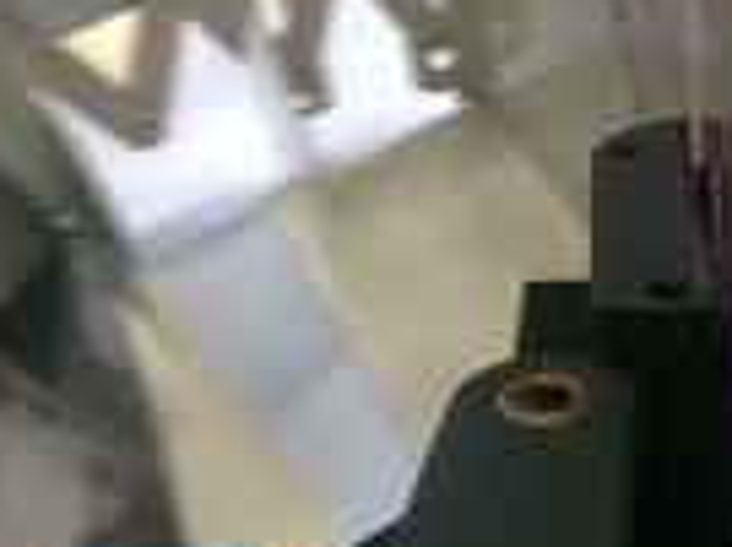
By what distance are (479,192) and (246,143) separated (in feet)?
0.285

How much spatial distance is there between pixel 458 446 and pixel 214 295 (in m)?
0.329

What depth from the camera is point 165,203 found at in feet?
1.396

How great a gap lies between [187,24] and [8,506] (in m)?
0.154

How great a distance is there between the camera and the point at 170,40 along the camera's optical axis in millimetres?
371

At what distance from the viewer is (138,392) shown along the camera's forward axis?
14.87 inches

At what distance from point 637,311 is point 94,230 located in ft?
1.101

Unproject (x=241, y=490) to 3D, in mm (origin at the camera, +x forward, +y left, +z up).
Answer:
(355, 33, -62)

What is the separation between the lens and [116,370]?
372mm

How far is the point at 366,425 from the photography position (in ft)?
1.180

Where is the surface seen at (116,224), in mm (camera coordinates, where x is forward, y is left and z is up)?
(414, 77, 16)

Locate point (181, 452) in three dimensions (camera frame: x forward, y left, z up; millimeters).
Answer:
(366, 50, -52)

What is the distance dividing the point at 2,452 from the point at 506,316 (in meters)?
0.150

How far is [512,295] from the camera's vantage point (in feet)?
1.236

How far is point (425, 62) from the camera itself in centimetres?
40.8

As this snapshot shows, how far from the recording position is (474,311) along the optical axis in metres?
0.377

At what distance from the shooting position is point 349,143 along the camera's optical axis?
16.84 inches
